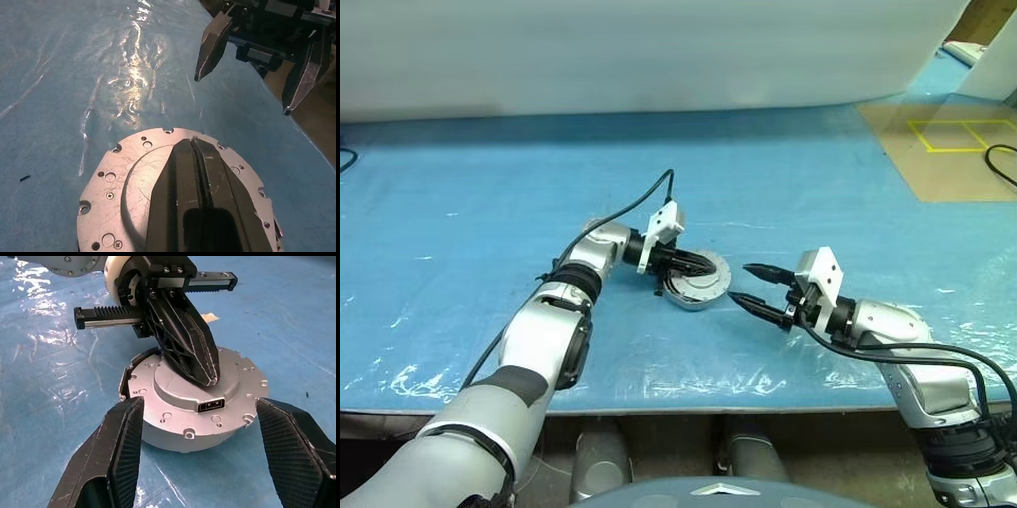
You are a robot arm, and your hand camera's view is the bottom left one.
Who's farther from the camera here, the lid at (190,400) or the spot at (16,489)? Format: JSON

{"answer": "spot at (16,489)"}

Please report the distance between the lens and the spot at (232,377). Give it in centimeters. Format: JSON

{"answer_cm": 16.1}

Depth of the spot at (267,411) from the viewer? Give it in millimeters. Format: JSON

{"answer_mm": 92}

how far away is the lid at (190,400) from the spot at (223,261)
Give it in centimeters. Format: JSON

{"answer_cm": 43.6}

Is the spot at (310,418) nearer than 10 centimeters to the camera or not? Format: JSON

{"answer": true}

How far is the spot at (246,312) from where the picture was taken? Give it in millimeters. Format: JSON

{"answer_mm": 334}

